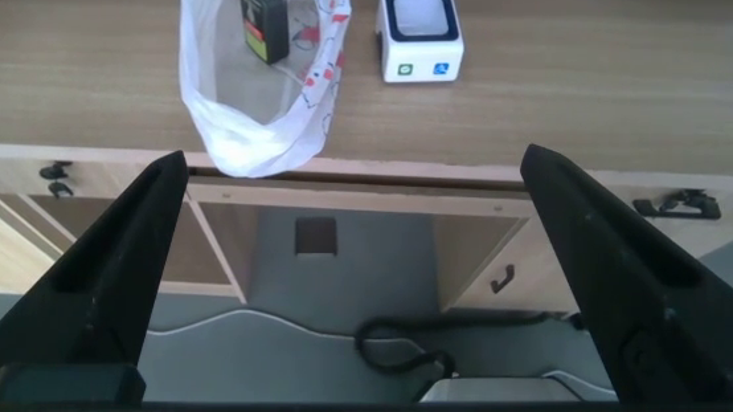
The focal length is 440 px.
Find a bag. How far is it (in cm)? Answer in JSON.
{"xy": [261, 106], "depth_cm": 53.3}
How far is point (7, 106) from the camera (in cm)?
54.2
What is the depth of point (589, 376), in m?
1.048
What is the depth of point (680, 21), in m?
0.630
